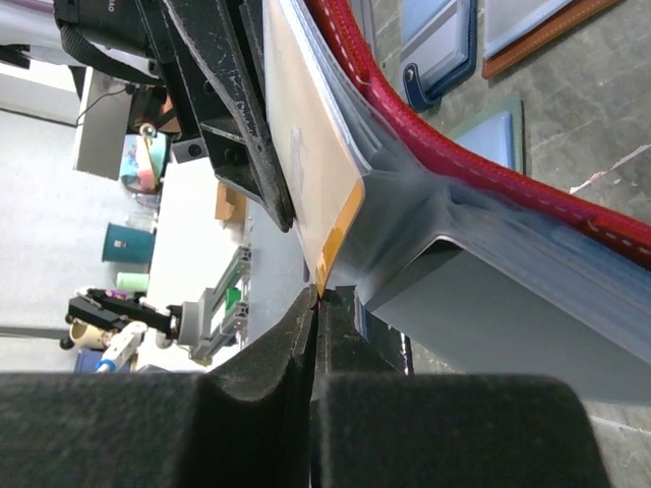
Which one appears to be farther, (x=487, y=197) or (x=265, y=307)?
(x=265, y=307)

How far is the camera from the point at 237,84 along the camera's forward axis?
0.496ft

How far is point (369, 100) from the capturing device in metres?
0.086

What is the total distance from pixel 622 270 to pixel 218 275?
284.4cm

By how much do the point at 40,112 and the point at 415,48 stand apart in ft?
10.052

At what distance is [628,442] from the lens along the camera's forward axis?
19.4cm

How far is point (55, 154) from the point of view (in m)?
2.788

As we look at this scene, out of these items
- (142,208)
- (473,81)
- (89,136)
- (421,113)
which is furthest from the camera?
(142,208)

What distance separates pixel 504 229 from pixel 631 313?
0.086ft

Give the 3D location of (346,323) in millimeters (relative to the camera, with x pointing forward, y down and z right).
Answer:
(107, 19, 5)

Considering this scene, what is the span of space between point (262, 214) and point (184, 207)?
2254mm

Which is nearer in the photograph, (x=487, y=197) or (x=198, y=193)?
(x=487, y=197)

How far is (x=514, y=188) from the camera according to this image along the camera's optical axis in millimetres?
79

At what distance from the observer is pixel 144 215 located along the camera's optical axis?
2928 mm

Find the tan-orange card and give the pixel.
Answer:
(306, 173)

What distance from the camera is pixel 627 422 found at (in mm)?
196

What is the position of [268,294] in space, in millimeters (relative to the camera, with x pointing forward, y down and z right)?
(752, 85, -97)

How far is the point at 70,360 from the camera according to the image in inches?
101.67
